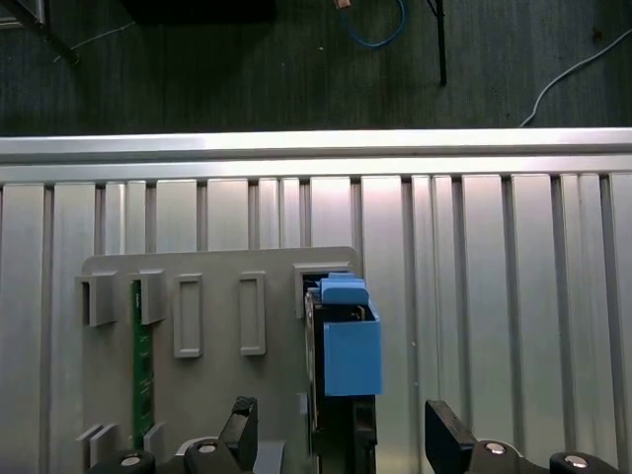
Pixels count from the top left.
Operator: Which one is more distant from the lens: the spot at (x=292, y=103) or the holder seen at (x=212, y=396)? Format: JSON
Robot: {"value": "spot at (x=292, y=103)"}
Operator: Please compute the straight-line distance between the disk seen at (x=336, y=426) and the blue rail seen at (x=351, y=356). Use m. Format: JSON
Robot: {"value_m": 0.027}
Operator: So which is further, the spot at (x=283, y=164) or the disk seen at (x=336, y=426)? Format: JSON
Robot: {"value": "spot at (x=283, y=164)"}
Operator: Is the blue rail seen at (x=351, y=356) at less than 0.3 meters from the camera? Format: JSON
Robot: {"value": true}
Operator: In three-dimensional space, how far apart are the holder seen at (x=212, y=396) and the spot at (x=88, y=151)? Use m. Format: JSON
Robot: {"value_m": 0.209}
